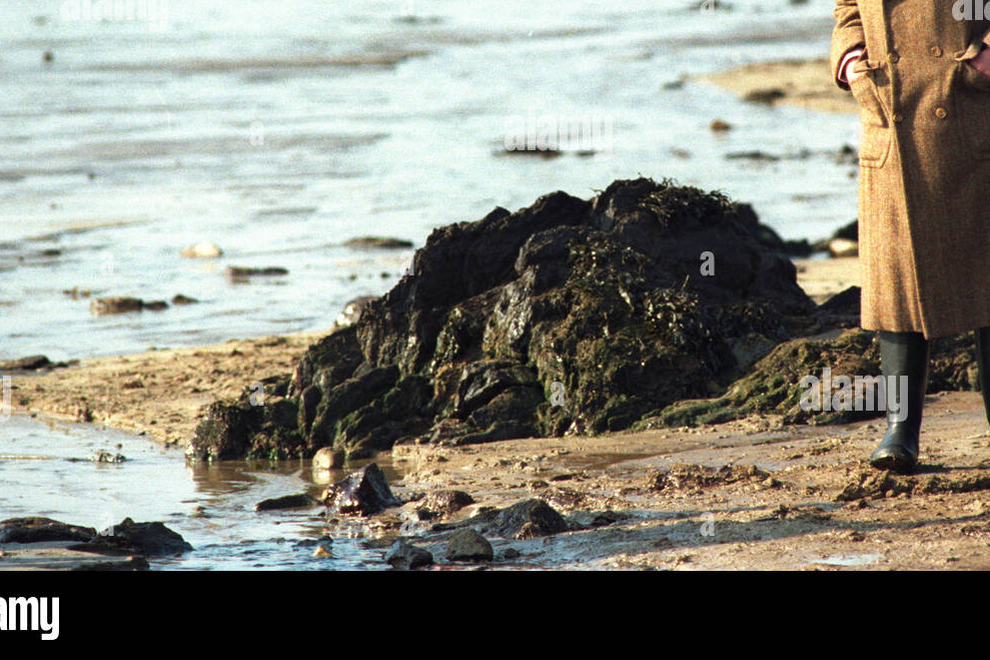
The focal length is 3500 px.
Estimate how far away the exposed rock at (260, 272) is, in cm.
1889.1
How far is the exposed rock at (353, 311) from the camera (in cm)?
1576.6
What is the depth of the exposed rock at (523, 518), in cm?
1037.5
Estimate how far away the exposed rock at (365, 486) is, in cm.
1136.7
